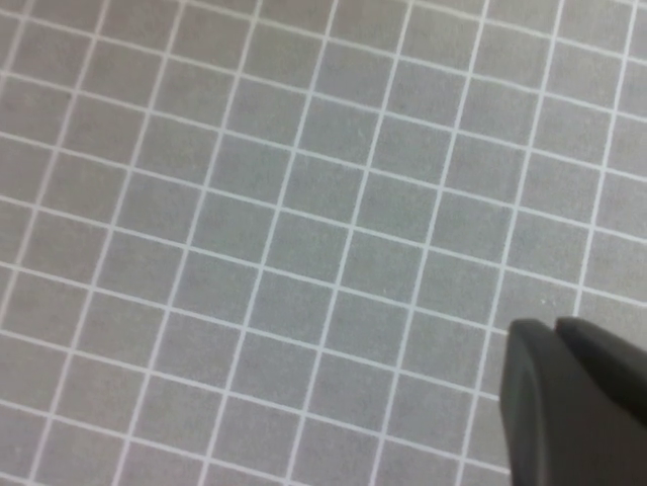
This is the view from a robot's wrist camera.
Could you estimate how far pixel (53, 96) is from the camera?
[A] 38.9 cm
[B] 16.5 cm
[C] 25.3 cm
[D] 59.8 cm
A
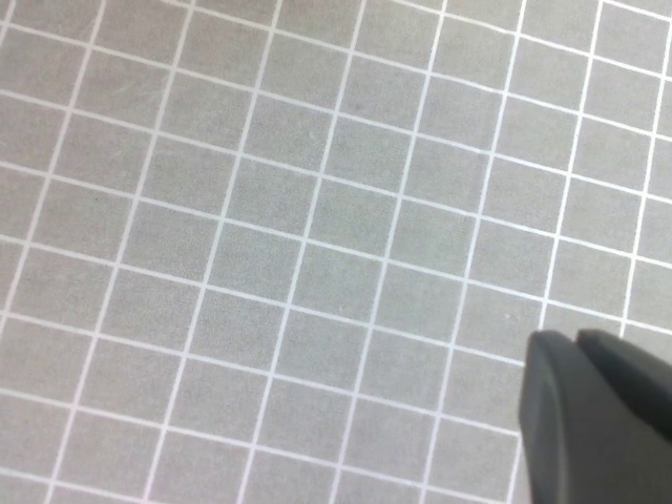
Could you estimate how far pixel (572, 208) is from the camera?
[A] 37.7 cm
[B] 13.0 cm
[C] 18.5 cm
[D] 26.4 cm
A
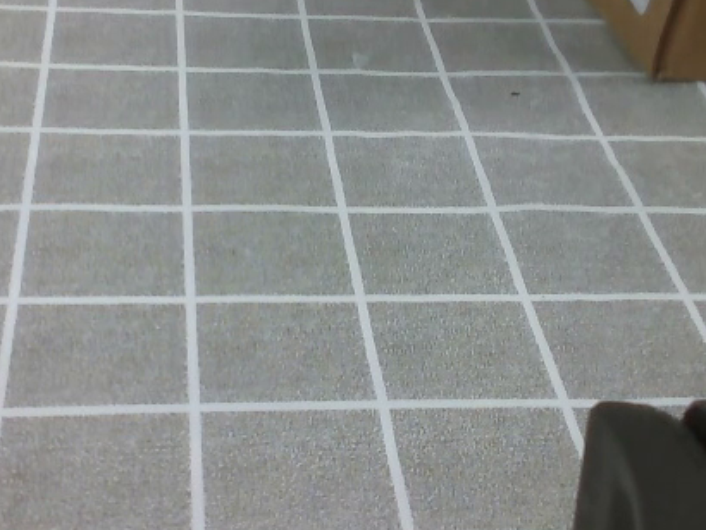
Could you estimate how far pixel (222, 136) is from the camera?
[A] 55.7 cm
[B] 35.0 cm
B
